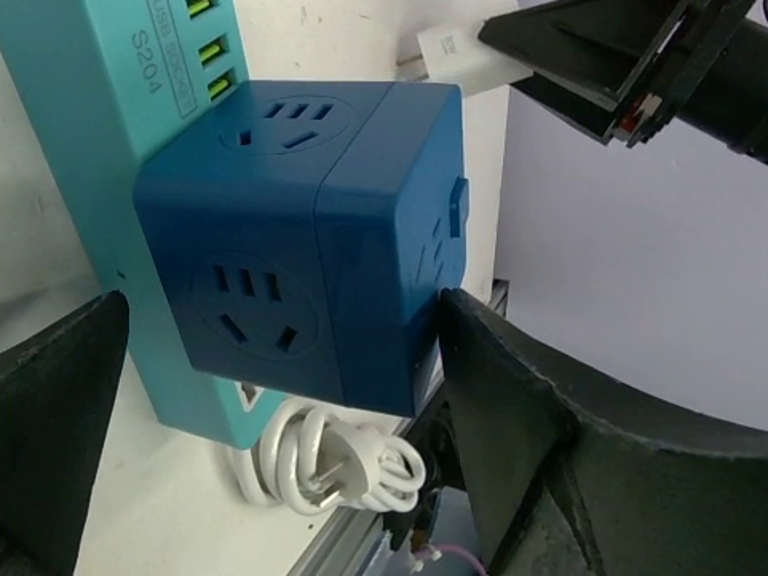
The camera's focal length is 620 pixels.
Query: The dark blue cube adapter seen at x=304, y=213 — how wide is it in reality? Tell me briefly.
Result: It measures about 7.8 cm.
